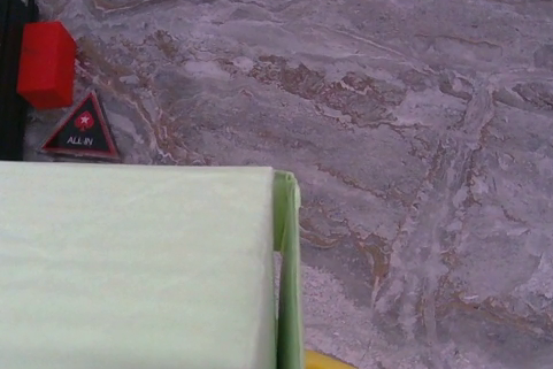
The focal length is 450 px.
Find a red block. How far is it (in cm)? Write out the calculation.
Pixel: (46, 63)
Opposite edges: (43, 109), (51, 21)
Span in pixels = √((51 − 43)² + (109 − 21)²) = 88 px
Actual span ≈ 6.9 cm
Distance from the camera = focal length × actual span / span in pixels = 450 × 6.9 / 88 = 35.3 cm
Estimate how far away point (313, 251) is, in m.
0.318
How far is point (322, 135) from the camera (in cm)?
34.1
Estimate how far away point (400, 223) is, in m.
0.319
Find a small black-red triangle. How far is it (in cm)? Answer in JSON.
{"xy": [81, 135], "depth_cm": 34.5}
